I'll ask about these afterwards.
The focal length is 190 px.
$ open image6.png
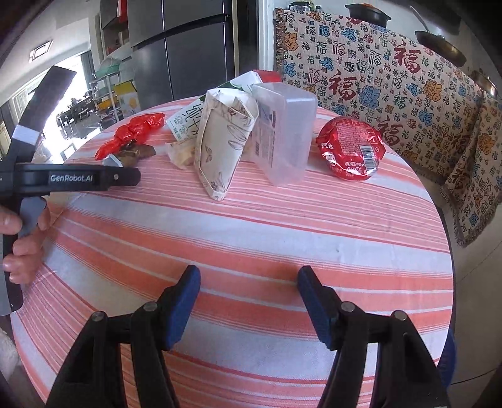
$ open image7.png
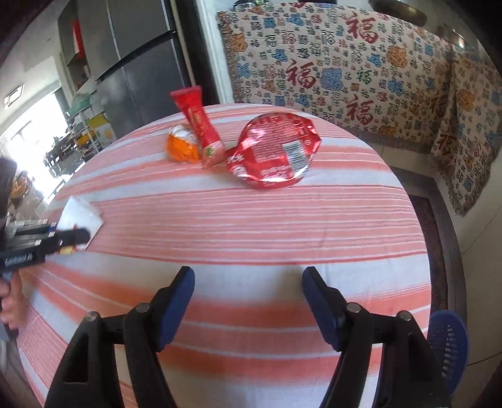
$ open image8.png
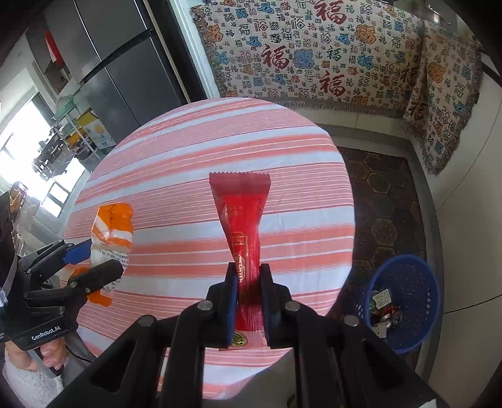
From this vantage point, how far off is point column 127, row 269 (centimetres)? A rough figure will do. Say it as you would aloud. twenty-seven centimetres
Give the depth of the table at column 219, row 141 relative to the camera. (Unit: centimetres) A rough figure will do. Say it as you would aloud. thirty-six centimetres
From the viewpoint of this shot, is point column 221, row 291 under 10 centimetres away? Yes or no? yes
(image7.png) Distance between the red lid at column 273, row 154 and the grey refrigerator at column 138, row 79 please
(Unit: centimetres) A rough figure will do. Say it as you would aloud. one hundred fourteen centimetres
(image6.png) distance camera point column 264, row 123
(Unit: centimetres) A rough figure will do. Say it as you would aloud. sixteen centimetres
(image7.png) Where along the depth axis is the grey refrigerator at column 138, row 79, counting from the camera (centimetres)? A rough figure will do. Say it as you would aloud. seventy-six centimetres
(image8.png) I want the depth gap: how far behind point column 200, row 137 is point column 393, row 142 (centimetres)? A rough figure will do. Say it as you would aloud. forty-three centimetres
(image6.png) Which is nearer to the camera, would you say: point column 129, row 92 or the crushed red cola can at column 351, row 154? the crushed red cola can at column 351, row 154
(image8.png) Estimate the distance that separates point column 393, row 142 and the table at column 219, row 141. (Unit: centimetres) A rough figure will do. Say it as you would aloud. one hundred four centimetres
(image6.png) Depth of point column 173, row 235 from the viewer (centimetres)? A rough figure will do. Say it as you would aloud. sixteen centimetres
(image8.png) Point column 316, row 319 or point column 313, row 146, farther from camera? point column 313, row 146
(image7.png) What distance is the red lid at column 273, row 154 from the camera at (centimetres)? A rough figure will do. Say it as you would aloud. seventeen centimetres
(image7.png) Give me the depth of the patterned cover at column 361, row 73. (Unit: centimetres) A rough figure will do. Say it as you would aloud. forty-nine centimetres
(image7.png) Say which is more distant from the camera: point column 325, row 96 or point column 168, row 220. point column 325, row 96
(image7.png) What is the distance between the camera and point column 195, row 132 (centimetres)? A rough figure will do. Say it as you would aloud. twenty-three centimetres
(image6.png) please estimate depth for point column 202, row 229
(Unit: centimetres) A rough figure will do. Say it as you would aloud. sixteen centimetres
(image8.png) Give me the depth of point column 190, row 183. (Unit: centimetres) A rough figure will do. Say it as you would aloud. thirty-three centimetres
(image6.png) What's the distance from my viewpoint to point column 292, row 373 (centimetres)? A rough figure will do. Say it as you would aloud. nine centimetres
